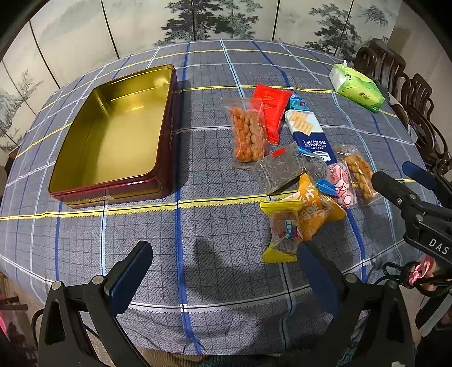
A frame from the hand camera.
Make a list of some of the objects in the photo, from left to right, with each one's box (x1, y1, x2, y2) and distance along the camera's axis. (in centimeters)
1. clear bag of peanuts: [221, 98, 267, 168], 20.6 cm
2. red snack packet: [253, 84, 293, 145], 22.8 cm
3. yellow snack package: [260, 200, 303, 263], 14.3 cm
4. yellow snack package: [282, 173, 346, 240], 15.6 cm
5. blue cracker package: [285, 110, 336, 165], 21.8 cm
6. small blue packet: [289, 93, 310, 111], 23.5 cm
7. small blue packet: [315, 179, 338, 197], 15.6 cm
8. pink snack packet: [326, 161, 357, 209], 16.0 cm
9. clear bag of peanuts: [334, 145, 381, 204], 18.7 cm

